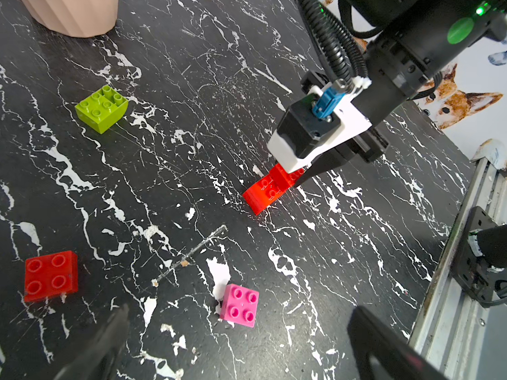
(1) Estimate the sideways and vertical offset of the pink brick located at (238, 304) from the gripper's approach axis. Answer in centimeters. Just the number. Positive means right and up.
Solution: [-0.1, -11.1]
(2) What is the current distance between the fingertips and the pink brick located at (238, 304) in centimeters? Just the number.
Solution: 14.5
